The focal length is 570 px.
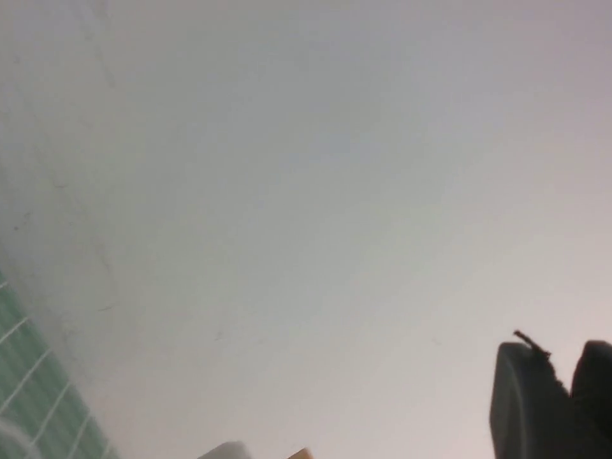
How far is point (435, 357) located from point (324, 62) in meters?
0.37

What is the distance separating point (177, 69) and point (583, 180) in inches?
17.60

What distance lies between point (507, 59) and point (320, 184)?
230 mm

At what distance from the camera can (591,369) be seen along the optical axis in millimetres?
106

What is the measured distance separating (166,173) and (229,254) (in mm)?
111

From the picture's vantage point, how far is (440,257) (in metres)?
0.65

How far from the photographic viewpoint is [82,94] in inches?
23.40

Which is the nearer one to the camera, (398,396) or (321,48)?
(321,48)

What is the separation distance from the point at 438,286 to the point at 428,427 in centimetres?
19.7

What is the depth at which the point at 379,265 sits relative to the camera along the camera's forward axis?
2.147ft

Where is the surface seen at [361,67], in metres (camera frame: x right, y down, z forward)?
(0.056, -0.164, 0.583)

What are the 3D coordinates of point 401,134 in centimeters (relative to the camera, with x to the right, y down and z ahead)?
(10.1, -10.1, 60.6)

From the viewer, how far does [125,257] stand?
2.130 feet

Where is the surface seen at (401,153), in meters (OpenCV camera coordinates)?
(0.103, -0.082, 0.612)

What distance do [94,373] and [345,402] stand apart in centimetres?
30.2

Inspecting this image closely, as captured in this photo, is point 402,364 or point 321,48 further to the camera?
point 402,364

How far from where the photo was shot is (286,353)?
689 mm

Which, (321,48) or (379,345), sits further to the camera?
(379,345)

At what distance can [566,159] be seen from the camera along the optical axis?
0.61 metres

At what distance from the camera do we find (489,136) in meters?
0.61

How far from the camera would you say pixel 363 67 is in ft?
1.92
